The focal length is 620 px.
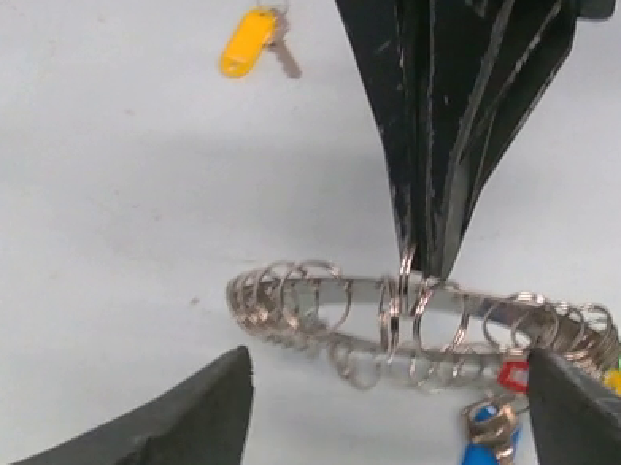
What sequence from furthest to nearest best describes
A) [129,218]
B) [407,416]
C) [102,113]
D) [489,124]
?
1. [102,113]
2. [129,218]
3. [407,416]
4. [489,124]

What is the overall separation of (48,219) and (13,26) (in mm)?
153

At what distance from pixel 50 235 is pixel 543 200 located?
281 mm

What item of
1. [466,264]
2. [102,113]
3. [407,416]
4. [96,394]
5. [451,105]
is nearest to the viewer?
[451,105]

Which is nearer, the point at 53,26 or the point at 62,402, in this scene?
the point at 62,402

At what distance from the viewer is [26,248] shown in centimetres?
38.4

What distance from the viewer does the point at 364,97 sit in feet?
1.205

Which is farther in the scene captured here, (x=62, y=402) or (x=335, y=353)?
(x=62, y=402)

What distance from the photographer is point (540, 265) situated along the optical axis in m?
0.304

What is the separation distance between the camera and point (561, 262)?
302 millimetres

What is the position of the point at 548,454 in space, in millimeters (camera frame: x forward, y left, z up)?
(122, -50, -47)

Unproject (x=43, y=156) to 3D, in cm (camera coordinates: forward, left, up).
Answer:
(40.8, 16.1, 4.5)

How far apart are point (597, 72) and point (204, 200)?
234mm

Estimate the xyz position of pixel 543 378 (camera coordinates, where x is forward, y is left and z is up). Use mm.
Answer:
(129, -51, -32)

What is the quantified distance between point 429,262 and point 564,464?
0.227 feet

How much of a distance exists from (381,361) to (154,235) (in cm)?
15.0

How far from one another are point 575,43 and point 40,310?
1.112 feet

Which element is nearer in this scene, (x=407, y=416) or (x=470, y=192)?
(x=470, y=192)

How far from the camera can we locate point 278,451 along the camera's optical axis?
0.986ft

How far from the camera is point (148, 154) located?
0.388m

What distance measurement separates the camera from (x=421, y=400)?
0.293m

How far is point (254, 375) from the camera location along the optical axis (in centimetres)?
31.9

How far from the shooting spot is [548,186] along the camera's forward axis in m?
0.319
